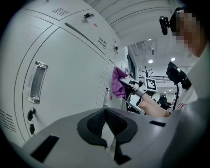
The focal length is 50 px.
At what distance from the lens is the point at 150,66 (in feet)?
15.828

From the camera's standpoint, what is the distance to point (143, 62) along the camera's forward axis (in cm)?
471.3

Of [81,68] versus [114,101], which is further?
[114,101]

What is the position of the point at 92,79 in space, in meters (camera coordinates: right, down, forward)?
(-0.056, -0.020, 0.202)

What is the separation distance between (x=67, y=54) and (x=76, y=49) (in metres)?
0.042

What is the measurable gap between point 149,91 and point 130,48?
5.006 m

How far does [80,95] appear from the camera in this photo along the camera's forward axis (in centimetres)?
16.3

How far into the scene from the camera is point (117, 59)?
399 mm

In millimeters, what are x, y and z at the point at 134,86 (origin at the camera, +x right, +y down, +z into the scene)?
(134, 8, 211)

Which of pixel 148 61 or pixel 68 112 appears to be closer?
pixel 68 112

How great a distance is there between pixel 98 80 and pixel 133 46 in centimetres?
538.1

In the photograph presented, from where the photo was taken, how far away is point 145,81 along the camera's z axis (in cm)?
18.7

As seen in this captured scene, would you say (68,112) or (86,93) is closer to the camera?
(68,112)

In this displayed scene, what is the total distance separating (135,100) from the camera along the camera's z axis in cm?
18.7

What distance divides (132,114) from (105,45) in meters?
0.360

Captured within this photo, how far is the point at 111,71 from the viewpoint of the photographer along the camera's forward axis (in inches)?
12.41

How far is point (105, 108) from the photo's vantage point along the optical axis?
0.327 ft
